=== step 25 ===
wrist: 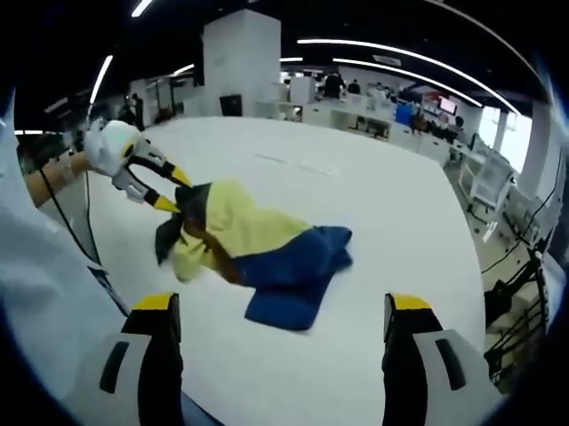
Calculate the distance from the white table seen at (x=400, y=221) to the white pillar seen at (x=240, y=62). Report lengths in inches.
126.3

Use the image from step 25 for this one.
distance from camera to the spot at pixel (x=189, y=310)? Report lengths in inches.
8.4

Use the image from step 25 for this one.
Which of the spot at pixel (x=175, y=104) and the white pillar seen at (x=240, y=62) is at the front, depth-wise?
white pillar seen at (x=240, y=62)

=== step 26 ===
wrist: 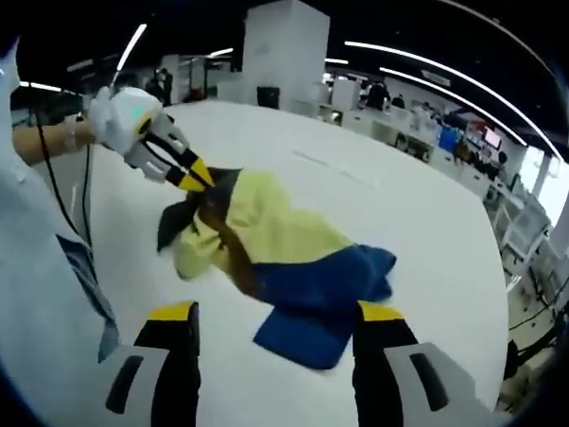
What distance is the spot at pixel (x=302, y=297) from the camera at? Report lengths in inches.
8.0

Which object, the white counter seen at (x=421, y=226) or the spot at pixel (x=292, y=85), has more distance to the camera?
spot at pixel (x=292, y=85)

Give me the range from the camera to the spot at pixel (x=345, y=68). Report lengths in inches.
246.1

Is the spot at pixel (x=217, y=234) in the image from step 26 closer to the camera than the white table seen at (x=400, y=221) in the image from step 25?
Yes.

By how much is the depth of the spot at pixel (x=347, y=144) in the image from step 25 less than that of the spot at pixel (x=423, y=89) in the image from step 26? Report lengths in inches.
163.9

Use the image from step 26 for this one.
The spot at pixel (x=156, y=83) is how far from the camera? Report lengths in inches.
155.1

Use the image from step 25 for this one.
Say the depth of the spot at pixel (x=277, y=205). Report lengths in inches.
15.8

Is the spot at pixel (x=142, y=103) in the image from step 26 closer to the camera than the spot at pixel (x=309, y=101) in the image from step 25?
Yes.

